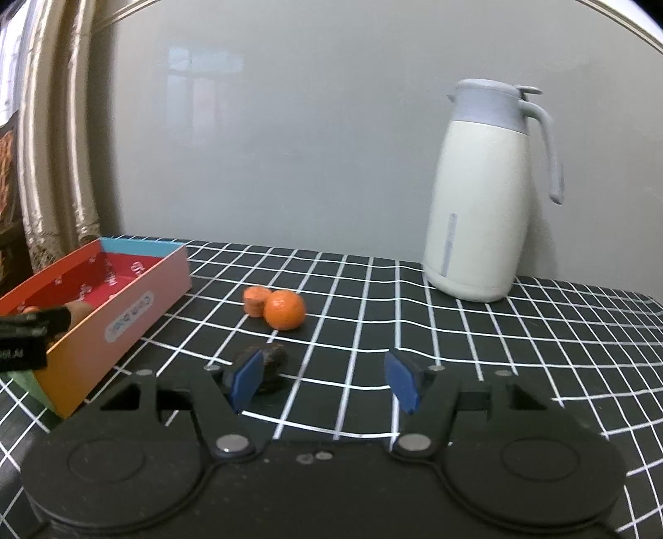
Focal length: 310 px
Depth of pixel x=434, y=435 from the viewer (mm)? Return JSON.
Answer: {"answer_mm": 57}
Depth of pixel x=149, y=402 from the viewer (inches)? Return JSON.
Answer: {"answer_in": 2.6}
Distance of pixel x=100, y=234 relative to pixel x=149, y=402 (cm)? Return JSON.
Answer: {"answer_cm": 78.3}
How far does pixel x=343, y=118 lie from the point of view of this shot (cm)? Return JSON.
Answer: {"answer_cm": 41.8}
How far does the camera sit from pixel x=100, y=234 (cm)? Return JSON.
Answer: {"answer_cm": 62.6}
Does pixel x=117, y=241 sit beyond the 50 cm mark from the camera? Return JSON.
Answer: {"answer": false}
